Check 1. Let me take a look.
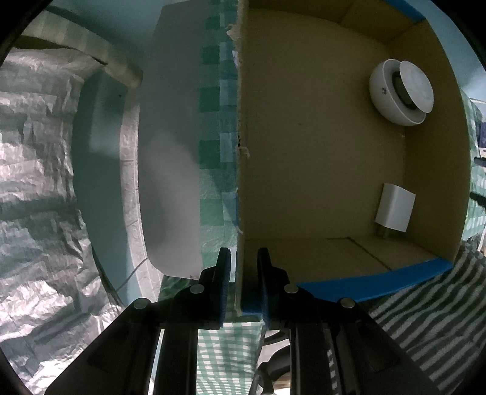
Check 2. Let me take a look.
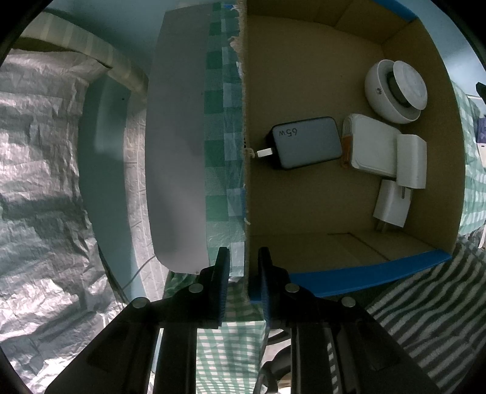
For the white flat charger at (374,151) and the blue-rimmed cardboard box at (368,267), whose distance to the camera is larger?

the white flat charger

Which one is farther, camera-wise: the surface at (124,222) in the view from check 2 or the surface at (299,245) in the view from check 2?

the surface at (124,222) in the view from check 2

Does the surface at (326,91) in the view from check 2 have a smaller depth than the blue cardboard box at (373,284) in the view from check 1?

nope

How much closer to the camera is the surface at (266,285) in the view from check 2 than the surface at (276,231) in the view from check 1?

0.107 meters

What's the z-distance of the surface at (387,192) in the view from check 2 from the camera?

about 0.173 meters

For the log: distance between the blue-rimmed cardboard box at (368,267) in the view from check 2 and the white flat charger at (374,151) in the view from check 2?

about 0.122 meters

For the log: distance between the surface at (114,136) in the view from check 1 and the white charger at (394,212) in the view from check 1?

about 0.608 meters

